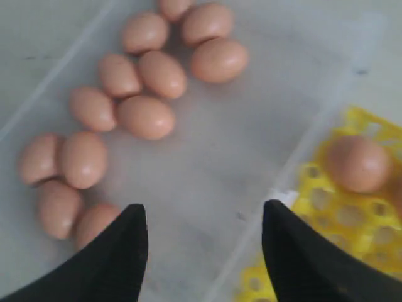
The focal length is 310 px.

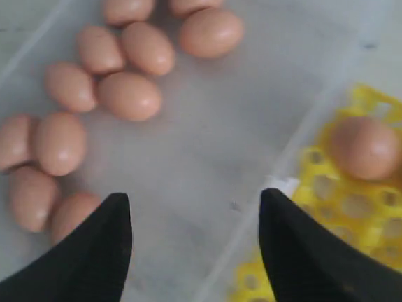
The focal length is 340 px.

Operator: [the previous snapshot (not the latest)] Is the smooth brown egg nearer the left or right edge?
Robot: Left.
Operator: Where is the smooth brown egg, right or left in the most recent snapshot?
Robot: Left.
